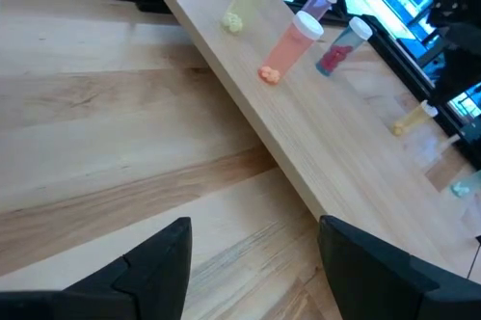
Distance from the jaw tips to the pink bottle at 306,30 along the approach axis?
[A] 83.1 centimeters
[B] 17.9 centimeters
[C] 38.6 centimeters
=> B
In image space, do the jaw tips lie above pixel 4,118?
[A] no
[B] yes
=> A
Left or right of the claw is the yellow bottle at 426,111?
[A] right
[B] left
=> A
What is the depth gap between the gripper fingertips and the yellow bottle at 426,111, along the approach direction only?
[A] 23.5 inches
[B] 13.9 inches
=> B
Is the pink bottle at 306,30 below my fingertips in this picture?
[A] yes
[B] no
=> B
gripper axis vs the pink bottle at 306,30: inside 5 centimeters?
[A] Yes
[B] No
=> B
